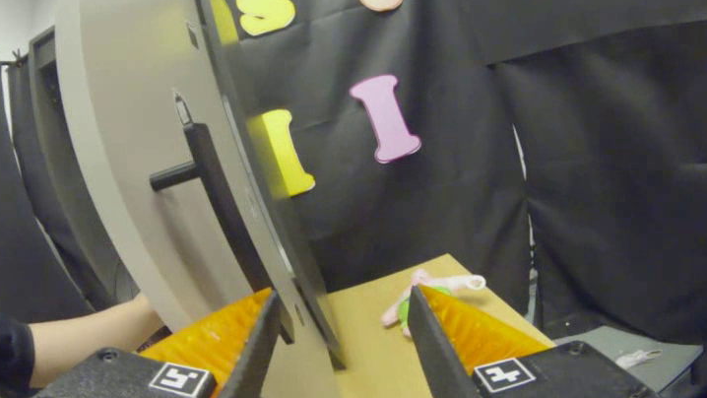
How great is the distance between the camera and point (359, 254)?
101.3 centimetres

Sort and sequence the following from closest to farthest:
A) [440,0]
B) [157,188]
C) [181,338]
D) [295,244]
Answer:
[181,338]
[157,188]
[295,244]
[440,0]

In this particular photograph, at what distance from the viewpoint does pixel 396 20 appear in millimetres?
884

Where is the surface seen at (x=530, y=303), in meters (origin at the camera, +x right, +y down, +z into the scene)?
(0.818, 0.567, 1.214)

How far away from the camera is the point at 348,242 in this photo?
999 mm

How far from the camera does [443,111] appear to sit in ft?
3.123

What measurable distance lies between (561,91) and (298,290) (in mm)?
891

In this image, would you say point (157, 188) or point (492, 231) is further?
point (492, 231)

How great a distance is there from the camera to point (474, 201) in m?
1.018

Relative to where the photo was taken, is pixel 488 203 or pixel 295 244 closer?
pixel 295 244

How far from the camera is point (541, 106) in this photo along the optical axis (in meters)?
0.810

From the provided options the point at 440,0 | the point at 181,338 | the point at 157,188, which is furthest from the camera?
the point at 440,0

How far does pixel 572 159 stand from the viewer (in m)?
0.788

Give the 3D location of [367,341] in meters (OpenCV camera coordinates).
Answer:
(0.040, 0.391, 0.688)

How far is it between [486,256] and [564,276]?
1.232 ft

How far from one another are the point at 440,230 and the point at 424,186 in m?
0.180

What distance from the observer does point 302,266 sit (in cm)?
50.3

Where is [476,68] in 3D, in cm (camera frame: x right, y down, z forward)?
(42.1, -48.2, 91.3)

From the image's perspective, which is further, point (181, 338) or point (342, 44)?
point (342, 44)

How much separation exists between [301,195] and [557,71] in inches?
34.91

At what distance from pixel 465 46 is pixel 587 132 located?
0.514 metres

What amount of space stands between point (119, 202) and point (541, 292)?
145.6 centimetres

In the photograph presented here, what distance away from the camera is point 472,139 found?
3.175 ft
